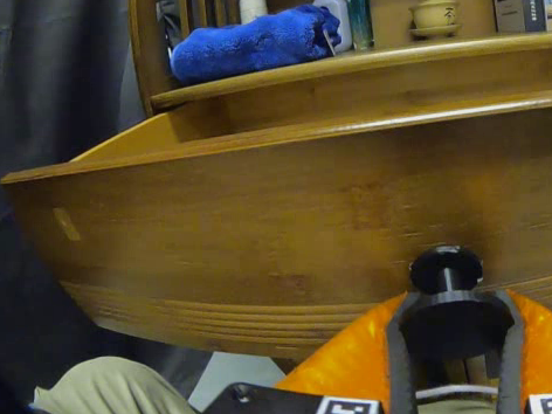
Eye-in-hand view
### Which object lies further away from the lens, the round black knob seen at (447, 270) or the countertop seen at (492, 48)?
the countertop

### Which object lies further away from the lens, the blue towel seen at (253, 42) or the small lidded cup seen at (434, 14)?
the small lidded cup

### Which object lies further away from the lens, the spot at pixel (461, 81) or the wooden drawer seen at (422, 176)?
the spot at pixel (461, 81)

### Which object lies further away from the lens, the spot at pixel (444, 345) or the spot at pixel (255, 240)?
the spot at pixel (255, 240)

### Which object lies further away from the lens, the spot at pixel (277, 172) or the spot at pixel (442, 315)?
the spot at pixel (277, 172)

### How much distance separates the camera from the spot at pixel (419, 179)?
123 mm

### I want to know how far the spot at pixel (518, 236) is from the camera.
124 mm

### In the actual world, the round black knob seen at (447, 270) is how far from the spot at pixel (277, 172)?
74 mm

